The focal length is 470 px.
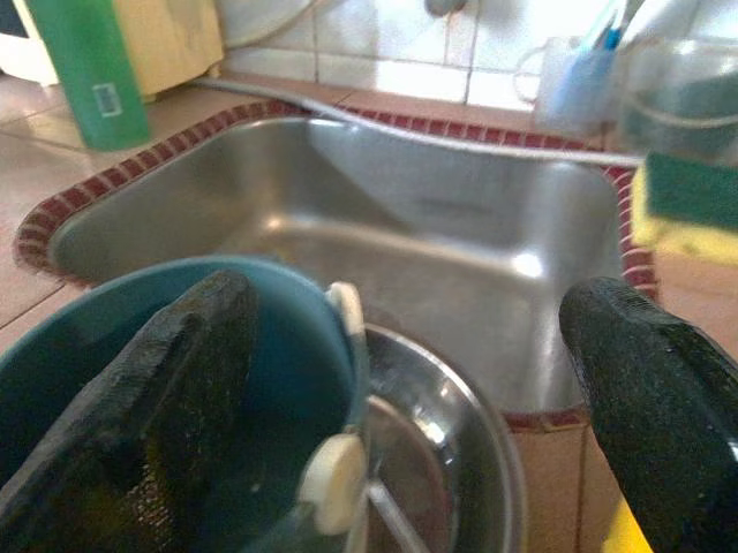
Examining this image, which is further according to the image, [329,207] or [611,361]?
[329,207]

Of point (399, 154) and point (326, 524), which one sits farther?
point (399, 154)

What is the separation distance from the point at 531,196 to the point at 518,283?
9.7cm

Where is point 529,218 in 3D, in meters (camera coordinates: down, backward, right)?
(-0.053, -0.476, 0.165)

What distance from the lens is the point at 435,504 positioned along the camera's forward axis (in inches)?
6.54

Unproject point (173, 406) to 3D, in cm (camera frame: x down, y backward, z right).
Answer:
(1.8, -6.2, -2.6)

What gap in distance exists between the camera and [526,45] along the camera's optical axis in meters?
0.47

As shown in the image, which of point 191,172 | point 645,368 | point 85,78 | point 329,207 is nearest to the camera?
point 645,368

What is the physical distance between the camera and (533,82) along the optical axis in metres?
0.49

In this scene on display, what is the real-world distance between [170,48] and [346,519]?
1.759 ft

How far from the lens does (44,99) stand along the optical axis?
20.97 inches

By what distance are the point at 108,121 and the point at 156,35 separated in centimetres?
12.5

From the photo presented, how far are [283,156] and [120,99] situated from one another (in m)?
0.18

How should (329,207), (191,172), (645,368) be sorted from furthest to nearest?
1. (329,207)
2. (191,172)
3. (645,368)

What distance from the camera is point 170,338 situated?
68 millimetres

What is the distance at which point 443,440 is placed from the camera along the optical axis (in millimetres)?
177

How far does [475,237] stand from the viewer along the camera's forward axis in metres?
0.52

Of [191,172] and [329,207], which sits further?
[329,207]

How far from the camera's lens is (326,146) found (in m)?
0.53

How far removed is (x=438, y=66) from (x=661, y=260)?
33.7 cm

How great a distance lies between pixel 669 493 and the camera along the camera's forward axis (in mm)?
66

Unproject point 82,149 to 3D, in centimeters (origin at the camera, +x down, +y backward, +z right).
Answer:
(-11.2, -42.8, -26.7)

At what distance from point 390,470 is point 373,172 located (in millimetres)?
399
